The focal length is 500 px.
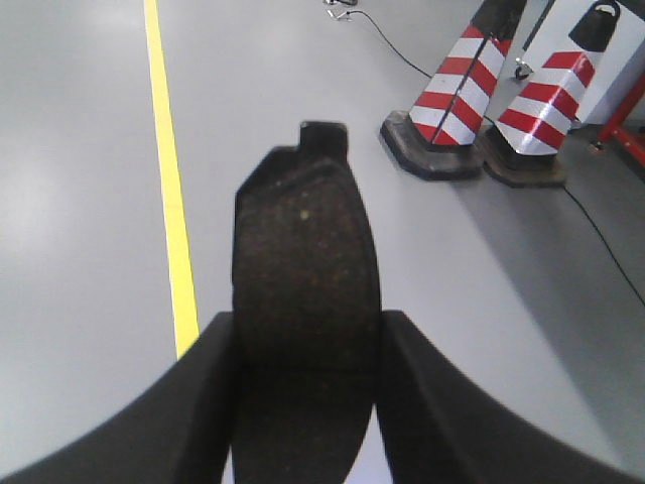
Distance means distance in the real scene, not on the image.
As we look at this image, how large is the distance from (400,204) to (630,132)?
4.314 ft

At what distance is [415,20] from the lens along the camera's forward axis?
2985mm

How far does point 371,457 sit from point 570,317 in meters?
0.863

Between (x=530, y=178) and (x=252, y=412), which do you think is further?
(x=530, y=178)

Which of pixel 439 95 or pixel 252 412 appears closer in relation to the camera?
pixel 252 412

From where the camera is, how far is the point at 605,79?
7.238 ft

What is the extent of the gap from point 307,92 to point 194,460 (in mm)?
2143

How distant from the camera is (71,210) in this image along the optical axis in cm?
140.0

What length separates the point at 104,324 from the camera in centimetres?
119.2

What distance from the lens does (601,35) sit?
1734 millimetres

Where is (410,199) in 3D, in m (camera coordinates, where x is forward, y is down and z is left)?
(1.810, -0.074, -0.368)

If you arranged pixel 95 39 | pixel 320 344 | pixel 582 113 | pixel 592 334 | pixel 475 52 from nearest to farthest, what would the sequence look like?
pixel 320 344 < pixel 592 334 < pixel 475 52 < pixel 95 39 < pixel 582 113

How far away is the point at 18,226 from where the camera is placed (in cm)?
132.5

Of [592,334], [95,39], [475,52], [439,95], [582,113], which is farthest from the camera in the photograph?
[582,113]

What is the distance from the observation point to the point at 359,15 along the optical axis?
283.7cm

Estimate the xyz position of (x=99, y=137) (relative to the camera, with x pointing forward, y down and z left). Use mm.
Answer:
(1632, -268, 690)

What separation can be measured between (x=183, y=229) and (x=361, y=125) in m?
0.942

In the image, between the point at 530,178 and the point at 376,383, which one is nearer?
the point at 376,383

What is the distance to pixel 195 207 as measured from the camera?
152.2 cm

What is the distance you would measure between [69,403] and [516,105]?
1.868 metres

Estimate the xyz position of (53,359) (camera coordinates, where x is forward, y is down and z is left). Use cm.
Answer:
(110.9, 31.1, 56.8)

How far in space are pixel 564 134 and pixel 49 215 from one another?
6.165 ft

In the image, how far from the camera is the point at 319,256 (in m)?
0.127
